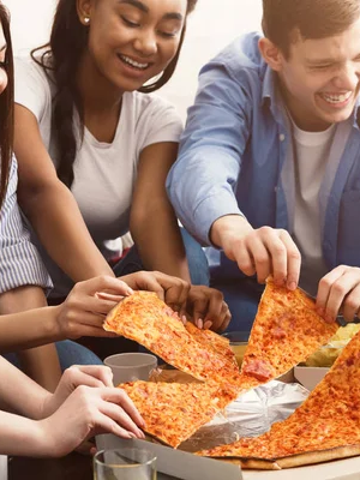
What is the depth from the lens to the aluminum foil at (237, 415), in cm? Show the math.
Opposite edges: (194, 452), (296, 382)
Actual size across the view: about 17.8 cm
Size in pixels = sqrt((296 - 194)^2 + (452 - 382)^2) = 124 px
Focal length: about 1600 px
Depth = focal length * actual size / size in pixels = 1600 * 17.8 / 124 = 229.7 cm
